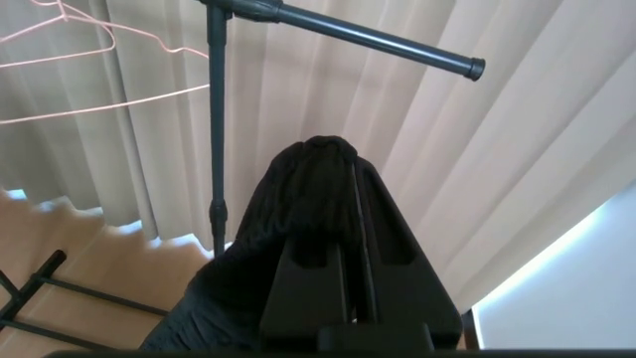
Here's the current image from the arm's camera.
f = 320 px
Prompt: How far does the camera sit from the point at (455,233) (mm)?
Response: approximately 1131 millimeters

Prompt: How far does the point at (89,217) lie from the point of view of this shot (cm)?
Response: approximately 146 centimeters

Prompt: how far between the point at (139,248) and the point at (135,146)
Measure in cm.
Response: approximately 57 centimeters

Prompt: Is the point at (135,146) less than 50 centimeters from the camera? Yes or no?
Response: no

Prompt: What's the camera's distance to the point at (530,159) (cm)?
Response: approximately 87 centimeters

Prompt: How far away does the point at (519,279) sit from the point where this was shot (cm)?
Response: approximately 119 centimeters

